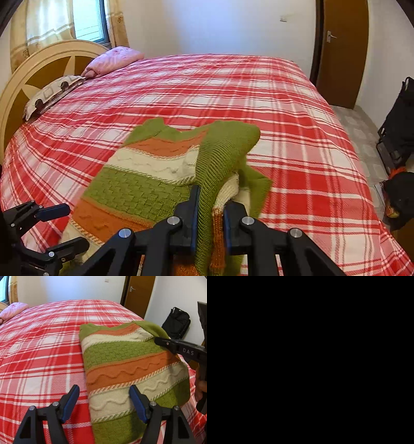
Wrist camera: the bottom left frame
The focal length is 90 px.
Let me know the depth of the red plaid bedspread seen at <38, 351>.
[a] 209 mm [b] 57 mm [c] 109 mm [d] 29 mm
Answer: [a]
Q: distance between the striped sweater seen at <129, 368> and the spot at <69, 407>?
[a] 227 mm [b] 110 mm
Answer: [b]
How do the spot at <69, 407> and the spot at <169, 306> compare, which is closer to the camera?
[a] the spot at <69, 407> [b] the spot at <169, 306>
Answer: [a]
